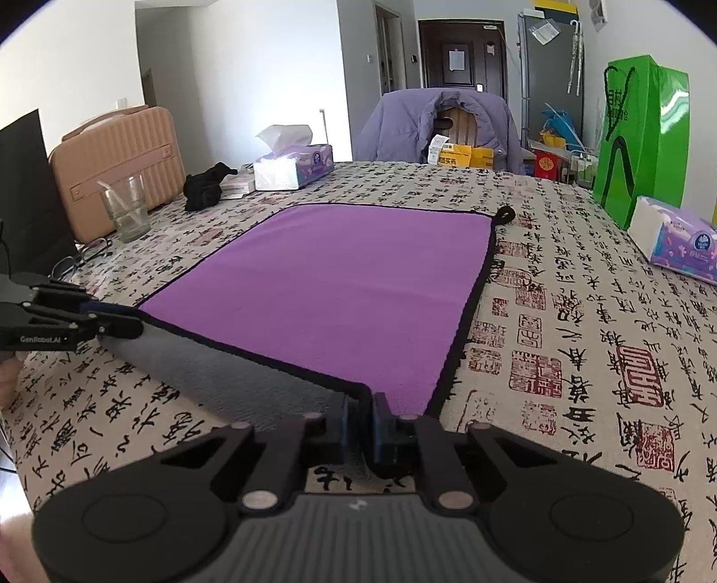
Can you measure point (339,107) to point (289,110) in centimetres?
=> About 52.4 cm.
Camera distance of point (292,321) in centimetres?
=> About 23.7 cm.
Where along the depth axis is point (289,110), counting from the camera in centimetres?
=> About 260.4 cm.
How far away from the viewer does point (560,303) sit in centimetres?
=> About 23.3 cm.
Depth estimate for point (339,107), please. Answer in centimetres.
=> About 243.2 cm.
From the camera's point of view, how much farther is point (501,59) than point (598,363) in centimetres?
=> About 288.3 cm.
